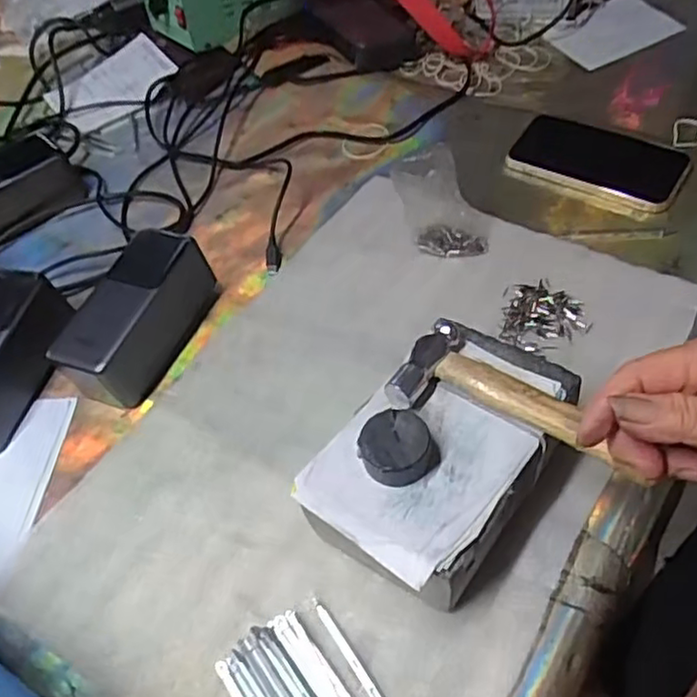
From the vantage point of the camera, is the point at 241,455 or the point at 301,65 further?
the point at 301,65

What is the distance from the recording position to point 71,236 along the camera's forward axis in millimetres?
618

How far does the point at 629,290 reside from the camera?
0.487 meters

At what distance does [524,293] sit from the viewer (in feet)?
1.655

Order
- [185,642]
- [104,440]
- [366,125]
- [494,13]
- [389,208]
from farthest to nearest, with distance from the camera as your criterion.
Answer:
[494,13] → [366,125] → [389,208] → [104,440] → [185,642]

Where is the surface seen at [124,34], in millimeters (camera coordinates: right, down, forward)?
(-237, -335, 771)

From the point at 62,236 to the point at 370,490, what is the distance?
40.5 centimetres

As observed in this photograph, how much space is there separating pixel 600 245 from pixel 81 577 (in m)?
0.438

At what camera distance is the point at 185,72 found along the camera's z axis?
718 millimetres

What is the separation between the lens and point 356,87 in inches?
27.19

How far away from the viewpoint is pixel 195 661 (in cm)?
38.2

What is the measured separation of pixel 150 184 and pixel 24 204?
0.110m

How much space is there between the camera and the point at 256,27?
722 mm

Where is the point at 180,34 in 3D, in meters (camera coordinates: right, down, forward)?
(-0.171, -0.321, 0.737)

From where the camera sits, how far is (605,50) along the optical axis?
66.5 centimetres

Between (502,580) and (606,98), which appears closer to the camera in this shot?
(502,580)

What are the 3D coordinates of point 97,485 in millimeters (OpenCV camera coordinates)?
(-167, 93, 461)

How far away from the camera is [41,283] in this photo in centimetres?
51.5

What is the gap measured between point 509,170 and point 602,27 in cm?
22.9

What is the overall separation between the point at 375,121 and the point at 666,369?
44.7 cm

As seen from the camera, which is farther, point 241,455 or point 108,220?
point 108,220

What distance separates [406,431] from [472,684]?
142 mm

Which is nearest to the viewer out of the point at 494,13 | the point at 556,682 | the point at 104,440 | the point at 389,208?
the point at 556,682
